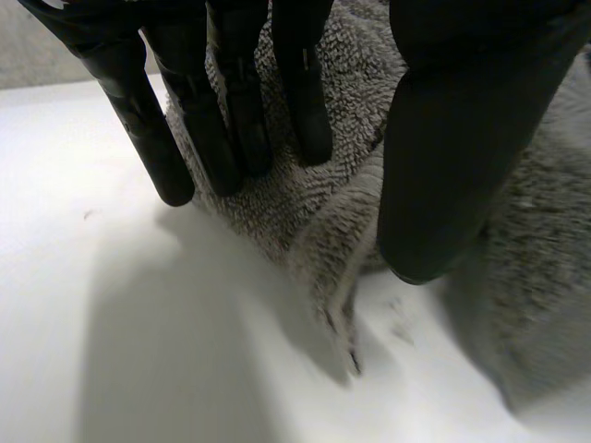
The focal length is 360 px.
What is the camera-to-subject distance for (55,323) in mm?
282

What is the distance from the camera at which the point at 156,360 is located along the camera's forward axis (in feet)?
0.896

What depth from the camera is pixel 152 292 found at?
1.018 feet

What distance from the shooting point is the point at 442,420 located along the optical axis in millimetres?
264

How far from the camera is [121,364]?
26.8cm

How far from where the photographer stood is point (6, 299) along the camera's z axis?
0.288m

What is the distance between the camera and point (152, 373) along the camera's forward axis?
267 millimetres

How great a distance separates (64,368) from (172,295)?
0.297ft

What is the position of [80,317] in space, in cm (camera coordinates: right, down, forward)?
(-17.2, 7.4, 28.8)

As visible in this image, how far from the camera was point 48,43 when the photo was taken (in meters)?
0.578

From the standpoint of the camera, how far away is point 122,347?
0.276 meters

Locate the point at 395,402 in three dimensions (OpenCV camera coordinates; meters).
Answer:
(0.074, 0.134, 0.270)

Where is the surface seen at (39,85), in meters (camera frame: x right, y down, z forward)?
(-0.427, -0.231, 0.596)
